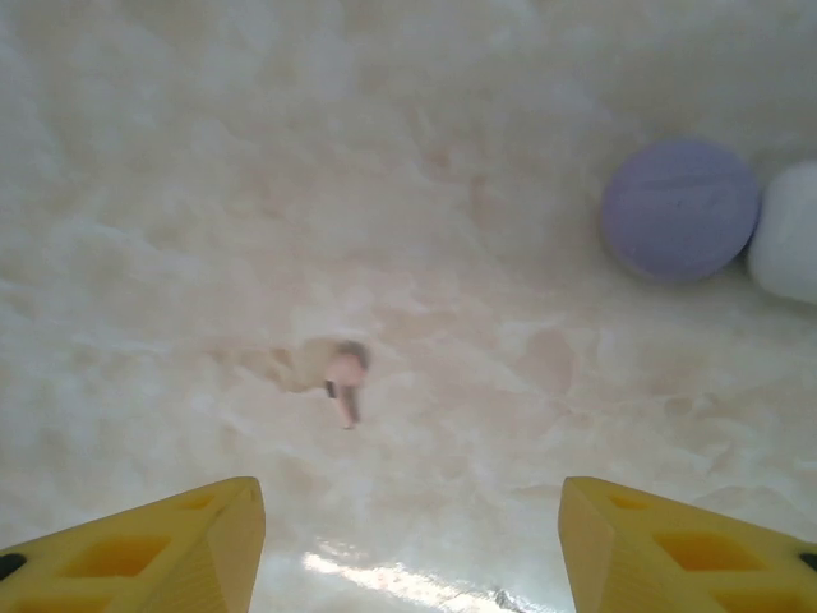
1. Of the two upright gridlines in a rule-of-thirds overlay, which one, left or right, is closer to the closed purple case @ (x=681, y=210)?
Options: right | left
right
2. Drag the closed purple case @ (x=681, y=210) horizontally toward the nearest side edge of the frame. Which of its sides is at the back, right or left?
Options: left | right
left
